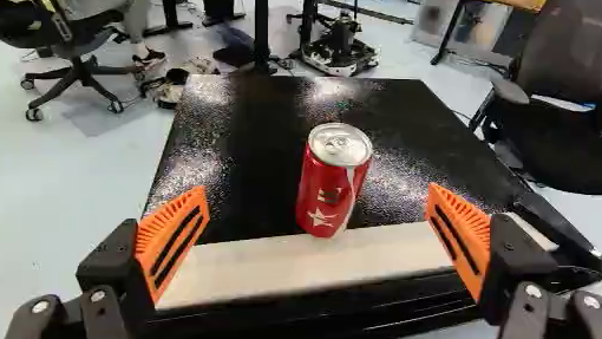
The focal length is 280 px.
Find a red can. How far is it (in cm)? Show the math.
Pixel: (338, 149)
Edges: (302, 173), (360, 187)
Span in pixels = √((360 − 302)² + (187 − 173)²) = 60 px
Actual span ≈ 5.1 cm
Depth = focal length × actual span ÷ span in pixels = 280 × 5.1 ÷ 60 = 23.8 cm
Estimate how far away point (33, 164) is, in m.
1.256
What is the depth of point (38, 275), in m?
0.905
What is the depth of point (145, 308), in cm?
12.0
